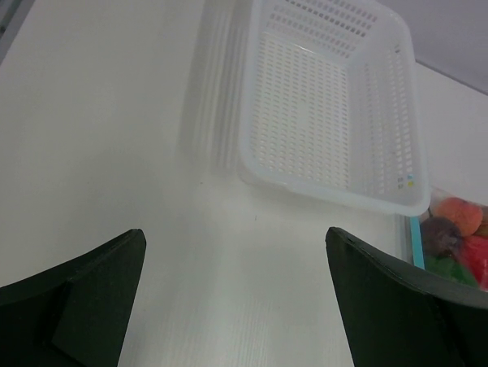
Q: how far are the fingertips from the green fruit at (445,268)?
17.1 inches
